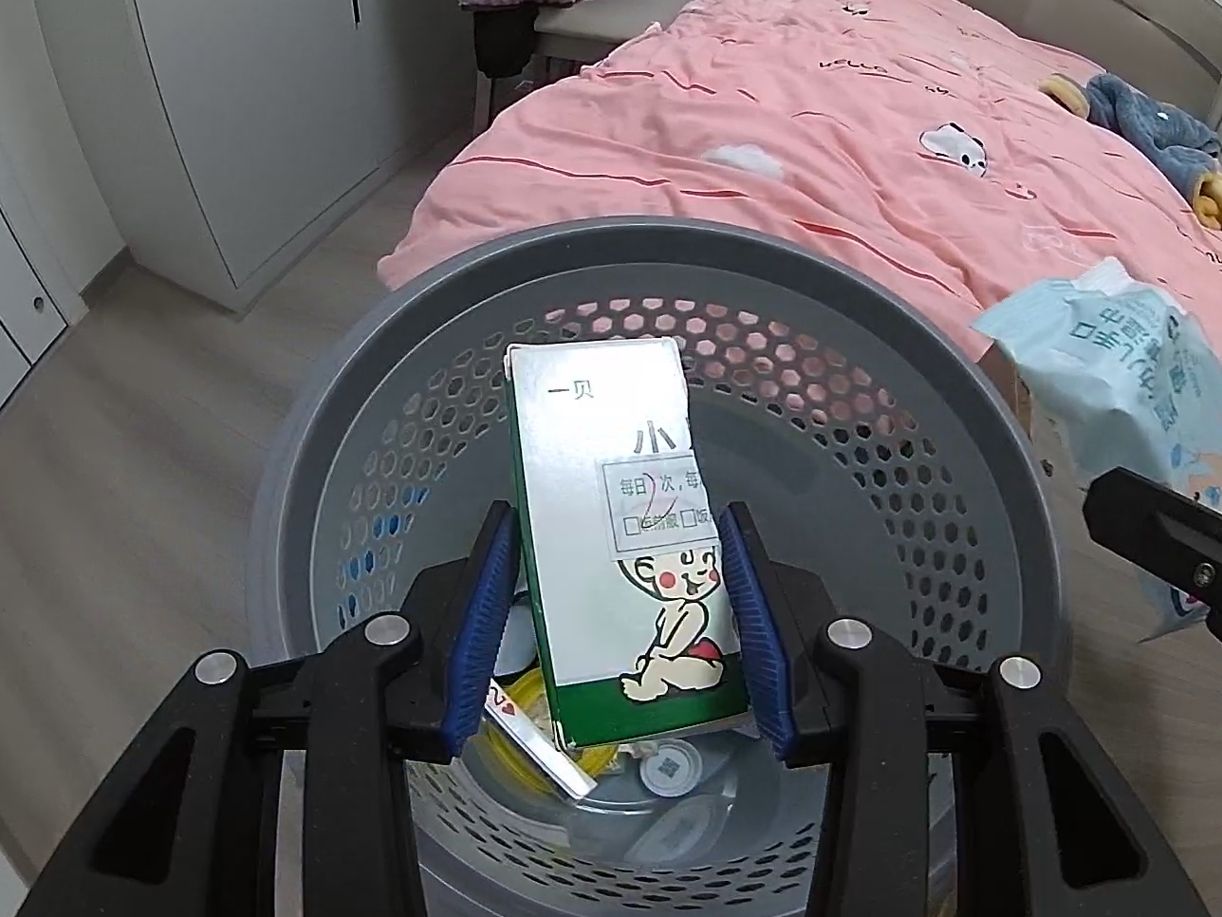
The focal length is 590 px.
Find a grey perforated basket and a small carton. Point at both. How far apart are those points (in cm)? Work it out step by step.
Grey perforated basket: at (880, 466), depth ≈ 24.7 cm
Small carton: at (617, 530), depth ≈ 10.4 cm
Offset across the image ≈ 12.1 cm
Depth offset = 24.7 - 10.4 = 14.3 cm
Straight-line distance = √(offset across the image² + depth offset²) = √(12.1² + 14.3²) = 18.7 cm
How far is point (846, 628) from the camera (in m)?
0.08
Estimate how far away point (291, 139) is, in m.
1.02
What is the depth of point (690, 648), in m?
0.10
